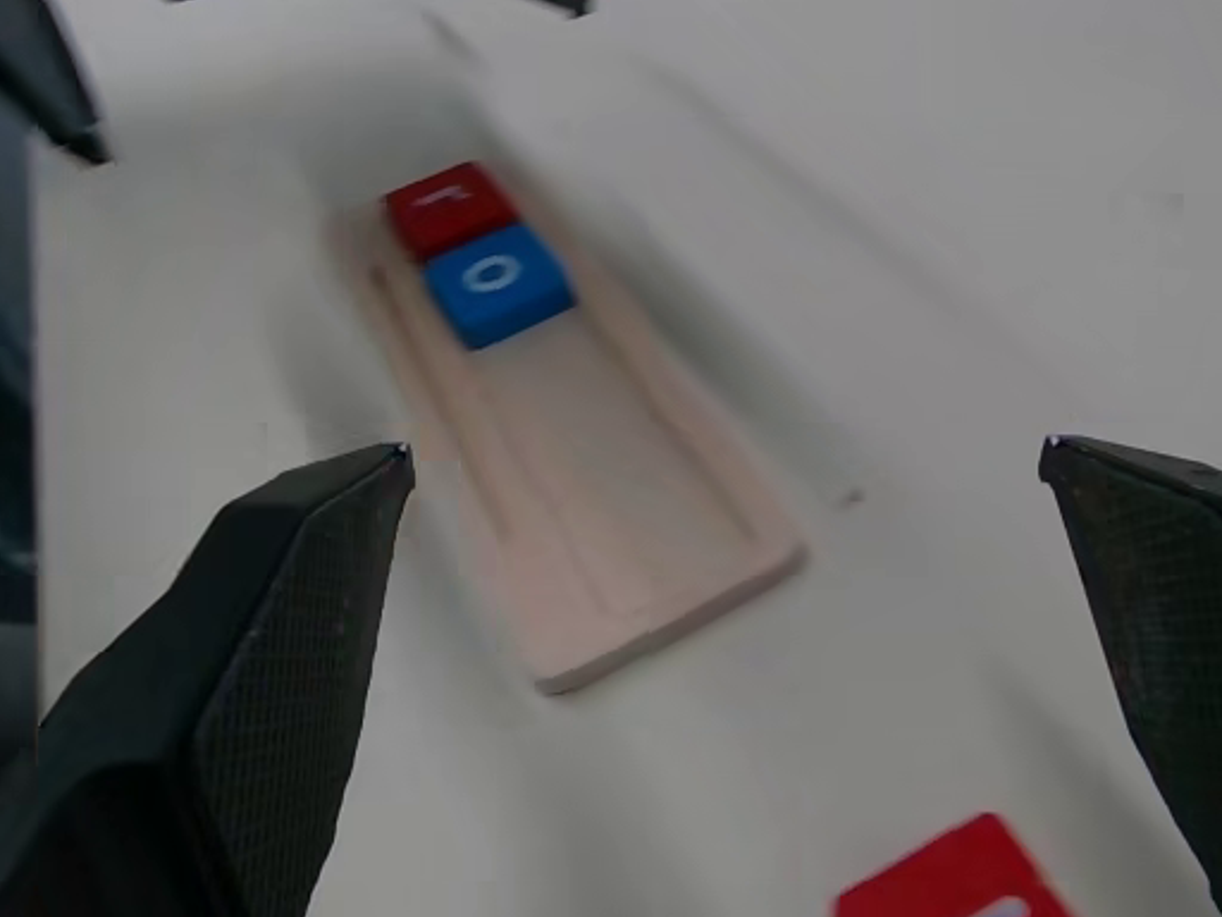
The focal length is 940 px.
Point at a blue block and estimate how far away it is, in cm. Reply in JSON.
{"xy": [497, 282], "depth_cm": 24.5}
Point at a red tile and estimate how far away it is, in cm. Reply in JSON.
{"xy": [449, 206], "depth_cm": 26.8}
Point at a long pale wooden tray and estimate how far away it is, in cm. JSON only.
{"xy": [588, 598], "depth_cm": 19.7}
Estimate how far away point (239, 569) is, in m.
0.069
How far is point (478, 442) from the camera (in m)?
0.227
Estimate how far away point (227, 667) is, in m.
0.061
